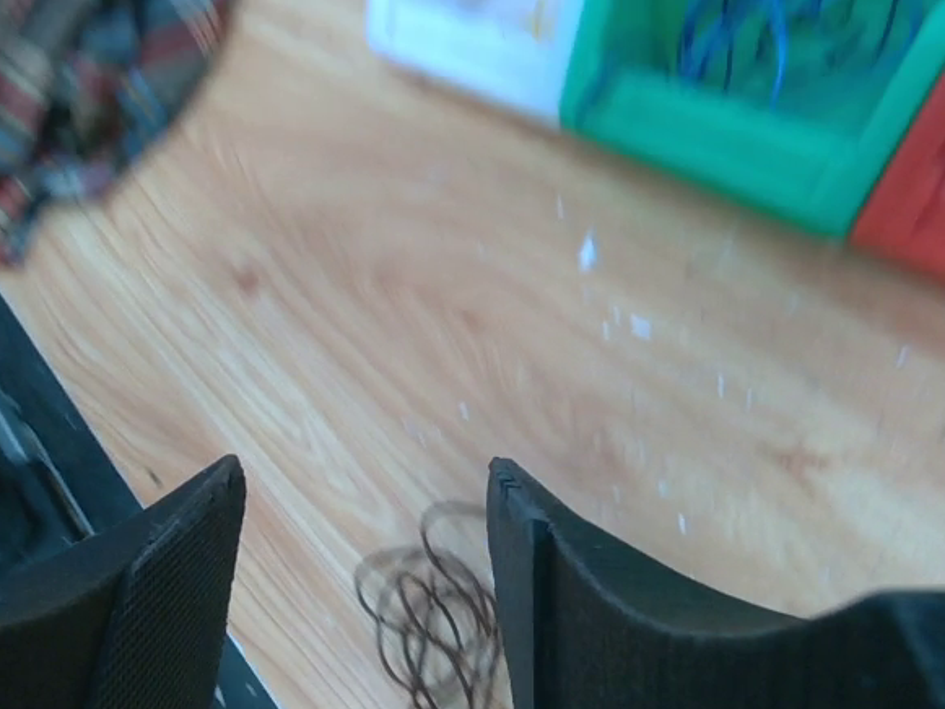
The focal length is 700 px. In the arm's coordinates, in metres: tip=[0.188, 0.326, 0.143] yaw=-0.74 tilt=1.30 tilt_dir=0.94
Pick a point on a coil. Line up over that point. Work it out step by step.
Coil: pixel (436, 625)
Going straight down, the gripper lands at: (507, 571)
Error right in the picture ≈ -0.028 m
Error up in the picture ≈ -0.019 m
Picture right, in the arm's axes = (cos(yaw), sin(yaw)) = (cos(-0.74), sin(-0.74)) = (0.738, -0.674)
Picture up, in the arm's axes = (-sin(yaw), cos(yaw)) = (0.674, 0.738)
Move = error right × picture right + error up × picture up = -0.028 × (0.738, -0.674) + (-0.019) × (0.674, 0.738) = (-0.033, 0.005) m
Goal = tip + move = (0.188, 0.326) + (-0.033, 0.005) = (0.155, 0.331) m
Length of the move = √((-0.033)² + 0.005²) = 0.033 m
Lined up before moving (within 0.02 m)? 0.033 ≥ 0.02, so no
